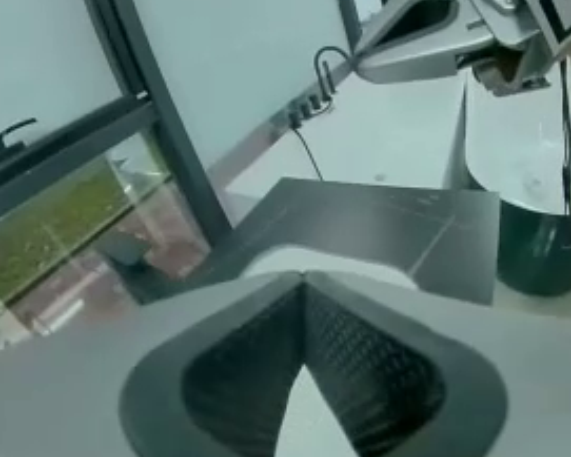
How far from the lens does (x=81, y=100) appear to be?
0.910 meters

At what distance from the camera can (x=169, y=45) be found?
1130mm

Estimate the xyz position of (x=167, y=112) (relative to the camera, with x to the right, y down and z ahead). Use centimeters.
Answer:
(-45.6, -41.5, 111.2)

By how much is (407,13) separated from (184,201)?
1.308 meters

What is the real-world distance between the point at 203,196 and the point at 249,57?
2.617ft

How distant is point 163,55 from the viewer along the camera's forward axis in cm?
112.3

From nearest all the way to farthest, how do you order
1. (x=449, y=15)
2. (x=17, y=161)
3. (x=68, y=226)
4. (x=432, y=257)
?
1. (x=449, y=15)
2. (x=432, y=257)
3. (x=17, y=161)
4. (x=68, y=226)

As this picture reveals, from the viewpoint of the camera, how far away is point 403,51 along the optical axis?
7.71 inches

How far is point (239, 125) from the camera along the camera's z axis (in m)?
1.554

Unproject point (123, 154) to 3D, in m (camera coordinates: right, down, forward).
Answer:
(-0.611, -0.243, 1.110)

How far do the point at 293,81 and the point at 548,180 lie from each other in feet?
5.552

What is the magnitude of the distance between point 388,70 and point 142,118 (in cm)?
106.4

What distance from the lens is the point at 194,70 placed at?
1263mm

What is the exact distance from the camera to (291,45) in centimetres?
178.4

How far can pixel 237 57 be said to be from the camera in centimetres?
144.2

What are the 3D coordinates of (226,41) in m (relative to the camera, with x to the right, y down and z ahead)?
(-0.311, -0.905, 1.364)

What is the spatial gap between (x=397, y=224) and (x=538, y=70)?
46.3 cm

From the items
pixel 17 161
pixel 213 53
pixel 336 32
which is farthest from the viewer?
pixel 336 32

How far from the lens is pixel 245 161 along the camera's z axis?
1634mm

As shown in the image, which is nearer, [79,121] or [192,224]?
[79,121]

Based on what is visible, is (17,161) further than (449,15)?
Yes

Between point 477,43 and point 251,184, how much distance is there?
1323mm

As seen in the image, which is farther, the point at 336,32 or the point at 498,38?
the point at 336,32
